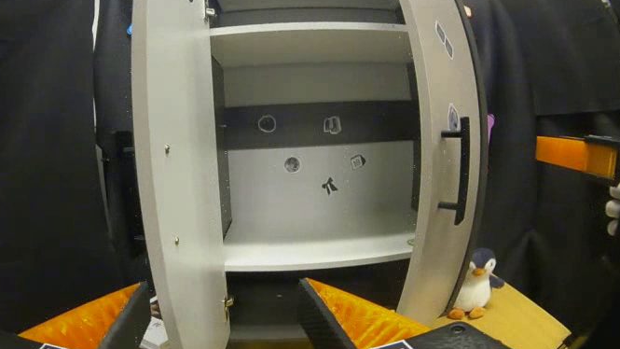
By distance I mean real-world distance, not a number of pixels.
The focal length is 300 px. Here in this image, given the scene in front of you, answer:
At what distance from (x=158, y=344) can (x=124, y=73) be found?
3.323ft

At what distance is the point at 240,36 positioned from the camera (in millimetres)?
442

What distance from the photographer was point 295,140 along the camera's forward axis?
71.3cm

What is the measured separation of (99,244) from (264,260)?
82.3cm

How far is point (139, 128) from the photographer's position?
7.58 inches

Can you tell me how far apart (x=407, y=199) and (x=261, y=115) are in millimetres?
467

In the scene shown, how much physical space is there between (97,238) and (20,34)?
86.5 centimetres

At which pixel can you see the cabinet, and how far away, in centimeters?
(311, 85), 69.3 centimeters

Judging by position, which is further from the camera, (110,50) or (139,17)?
(110,50)

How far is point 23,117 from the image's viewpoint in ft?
1.754

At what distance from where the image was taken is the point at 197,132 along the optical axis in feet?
1.084

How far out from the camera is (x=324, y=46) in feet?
1.778

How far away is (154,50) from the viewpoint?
19.8 centimetres

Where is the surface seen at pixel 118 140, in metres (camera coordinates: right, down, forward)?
(-0.685, -0.136, 0.909)

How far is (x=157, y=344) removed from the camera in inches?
20.24

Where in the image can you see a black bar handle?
[464,171]

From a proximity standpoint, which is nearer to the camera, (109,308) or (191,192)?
(109,308)

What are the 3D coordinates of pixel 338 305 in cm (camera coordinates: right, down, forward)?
(1.8, 7.1, 13.2)

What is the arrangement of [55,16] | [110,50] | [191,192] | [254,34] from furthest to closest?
1. [110,50]
2. [55,16]
3. [254,34]
4. [191,192]
